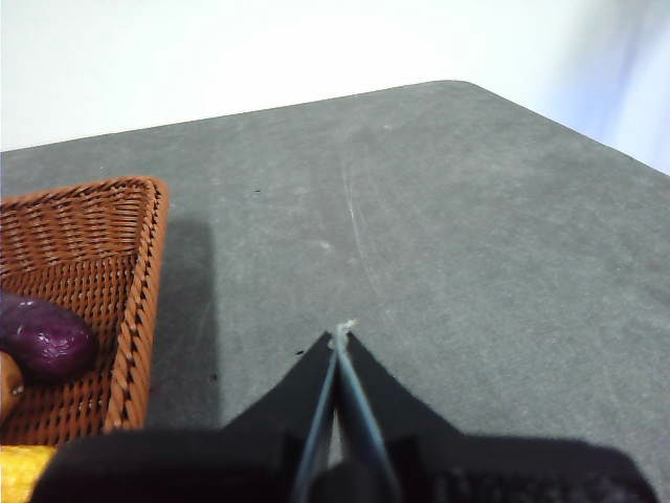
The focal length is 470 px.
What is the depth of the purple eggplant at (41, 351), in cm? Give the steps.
Actual size ≈ 4.1 cm
Endpoints: (35, 379), (53, 304)
Size in pixels = √((53 − 35)² + (379 − 304)²) = 77 px
Distance = focal length × actual size ÷ size in pixels = 470 × 4.1 ÷ 77 = 25.0 cm
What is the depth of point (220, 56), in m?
0.666
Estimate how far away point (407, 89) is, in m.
0.756
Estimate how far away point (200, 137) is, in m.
0.638
